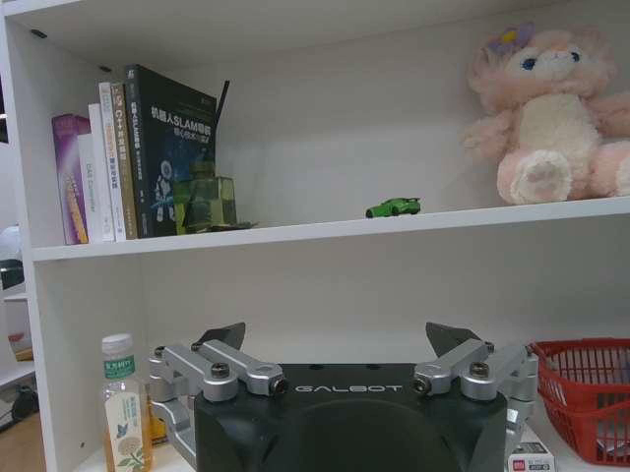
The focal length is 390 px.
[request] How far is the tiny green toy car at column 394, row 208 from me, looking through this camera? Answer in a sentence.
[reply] Measured from the camera, the tiny green toy car at column 394, row 208 is 50.1 cm away.
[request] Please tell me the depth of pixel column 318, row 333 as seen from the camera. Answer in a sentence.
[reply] The distance from the camera to pixel column 318, row 333 is 72.6 cm.
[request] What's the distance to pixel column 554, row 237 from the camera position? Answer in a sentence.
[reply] The camera is separated from pixel column 554, row 237 by 63.9 cm.
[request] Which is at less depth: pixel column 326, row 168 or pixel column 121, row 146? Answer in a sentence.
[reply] Looking at pixel column 326, row 168 and pixel column 121, row 146, what sits nearer the lens is pixel column 121, row 146.
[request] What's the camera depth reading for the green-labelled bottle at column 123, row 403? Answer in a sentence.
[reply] The camera depth at the green-labelled bottle at column 123, row 403 is 55.0 cm.
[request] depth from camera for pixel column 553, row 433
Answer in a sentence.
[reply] Measured from the camera, pixel column 553, row 433 is 57.6 cm away.
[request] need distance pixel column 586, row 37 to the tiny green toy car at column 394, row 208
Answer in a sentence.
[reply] The distance separating pixel column 586, row 37 and the tiny green toy car at column 394, row 208 is roughly 37.9 cm.
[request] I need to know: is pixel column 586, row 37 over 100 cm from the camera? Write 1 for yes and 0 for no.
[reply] 0
